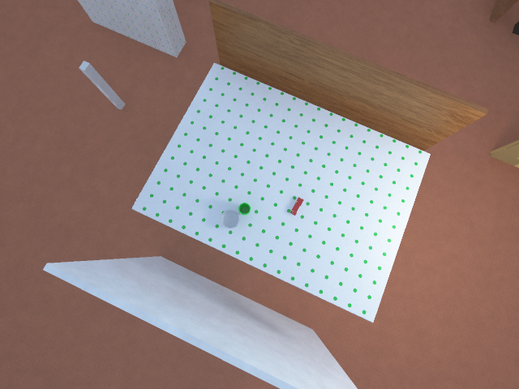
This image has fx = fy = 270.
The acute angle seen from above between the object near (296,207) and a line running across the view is 60 deg.
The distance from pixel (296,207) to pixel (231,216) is 262 mm.
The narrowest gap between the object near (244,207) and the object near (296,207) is 160 mm.
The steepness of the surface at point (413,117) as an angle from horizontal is 90 deg.
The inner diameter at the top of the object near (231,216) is 68 mm.
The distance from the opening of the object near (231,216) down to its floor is 20 mm.
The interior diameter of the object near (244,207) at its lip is 39 mm.
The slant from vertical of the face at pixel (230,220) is 90 deg.
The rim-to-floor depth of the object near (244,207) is 49 mm.
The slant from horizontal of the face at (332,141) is 0 deg.
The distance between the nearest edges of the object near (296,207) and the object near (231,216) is 201 mm.
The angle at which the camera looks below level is 78 deg.
